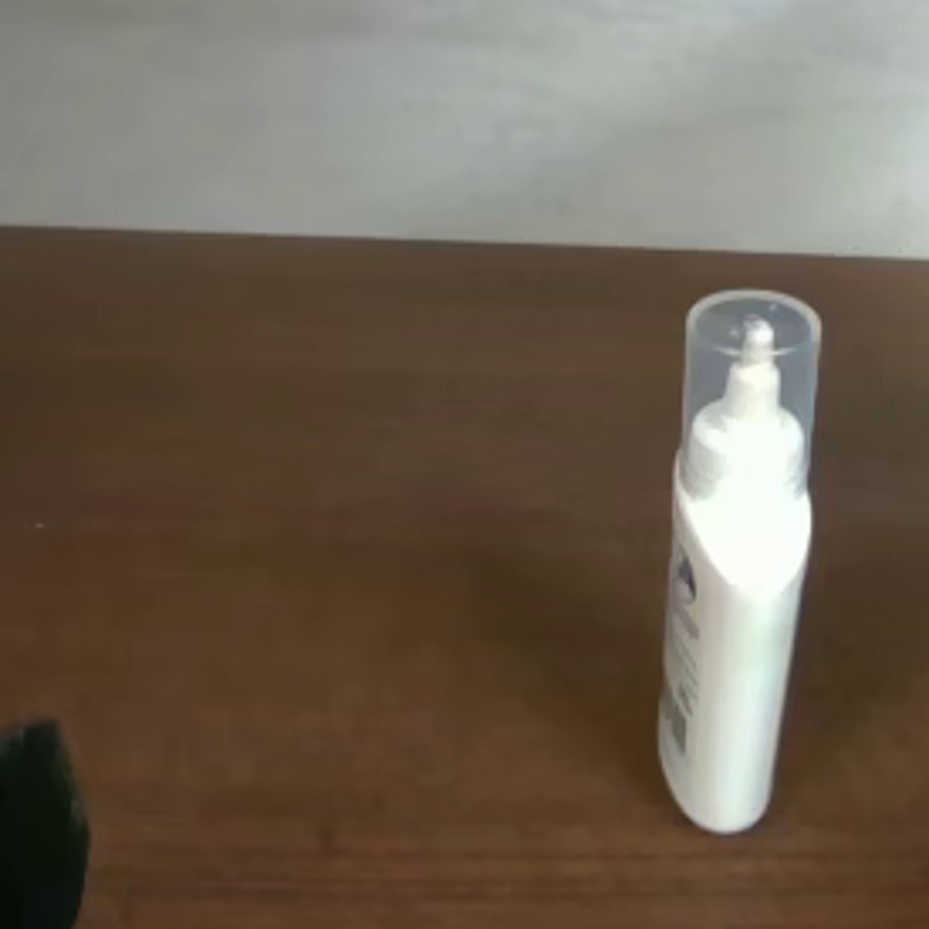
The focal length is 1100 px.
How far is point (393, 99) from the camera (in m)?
0.585
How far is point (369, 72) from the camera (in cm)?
57.8
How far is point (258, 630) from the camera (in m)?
0.350
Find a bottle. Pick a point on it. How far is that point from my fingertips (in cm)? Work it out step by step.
Where the fingertips would meet: pixel (611, 773), depth: about 9.5 cm
Bottle: pixel (741, 511), depth: about 24.5 cm
Forward = object depth - fingertip depth = 24.5 - 9.5 = 15.0 cm
Right of the fingertips: about 2.7 cm
Down from the fingertips: about -0.6 cm
Total distance = sqrt(forward^2 + right^2 + down^2) = sqrt(15.0^2 + 2.7^2 + (-0.6)^2) = 15.3 cm
